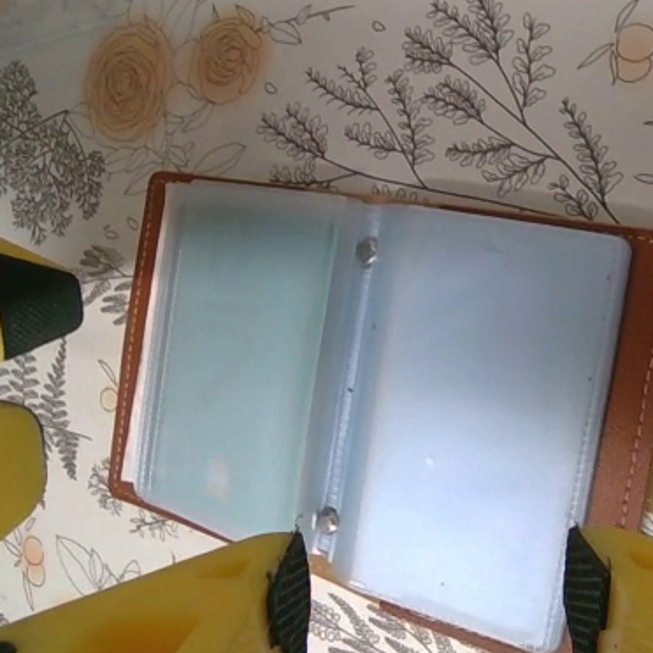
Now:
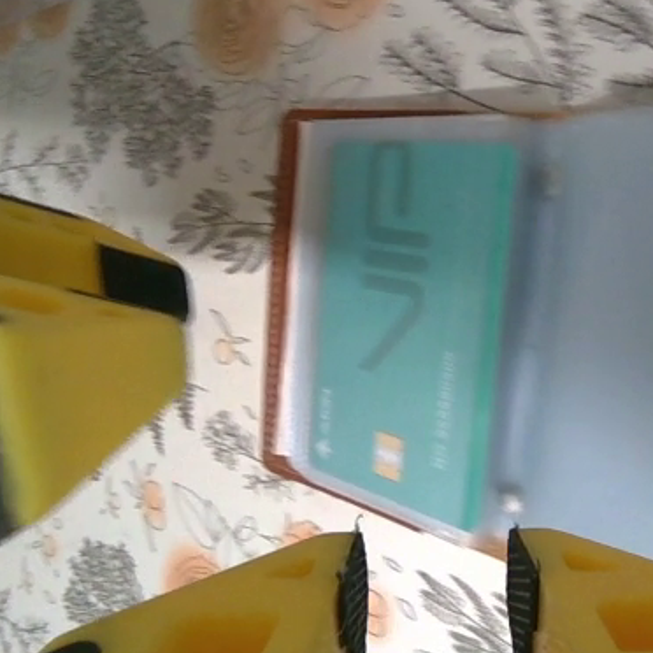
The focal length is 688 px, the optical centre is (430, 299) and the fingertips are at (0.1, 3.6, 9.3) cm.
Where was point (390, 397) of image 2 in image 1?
[223, 428]
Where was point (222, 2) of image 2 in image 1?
[111, 77]
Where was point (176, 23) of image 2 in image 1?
[68, 94]
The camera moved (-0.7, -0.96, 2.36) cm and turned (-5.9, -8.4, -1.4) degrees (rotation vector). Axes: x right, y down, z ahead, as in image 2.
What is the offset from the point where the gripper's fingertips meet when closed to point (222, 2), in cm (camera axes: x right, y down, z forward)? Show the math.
Same point in image 1: (111, 77)
Lens distortion: small
With the camera's turn undone = (111, 77) rotated by (5.9, 8.4, 1.4) degrees = (223, 4)
Disparity in y = 4 - 2 = 2 px, too small to triangulate
Estimated depth ≈ 20.7 cm
Right of the camera = (x - centre x) · depth / focal length = (222 - 430) · 20.7 / 688 = -6.3 cm
Down from the camera = (y - centre y) · depth / focal length = (2 - 299) · 20.7 / 688 = -8.9 cm
From the fingertips = (right, down, depth) - fingertips = (-6.3, -8.9, 20.7) - (0.1, 3.6, 9.3) = (-6.4, -12.5, 11.4) cm
Would the fingertips close on that exact spot? no
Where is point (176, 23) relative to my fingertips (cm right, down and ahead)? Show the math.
Same point in image 1: (68, 94)
Lens distortion: small
With the camera's turn undone = (68, 94) rotated by (5.9, 8.4, 1.4) degrees = (184, 22)
Disparity in x = 184 - 176 = 8 px, too small to triangulate
Estimated depth ≈ 21.9 cm
Right of the camera ≈ -8.2 cm
Down from the camera ≈ -8.9 cm
From the fingertips = (right, down, depth) - fingertips = (-8.2, -8.9, 21.9) - (0.1, 3.6, 9.3) = (-8.3, -12.5, 12.6) cm
Would the fingertips close on that exact spot? no
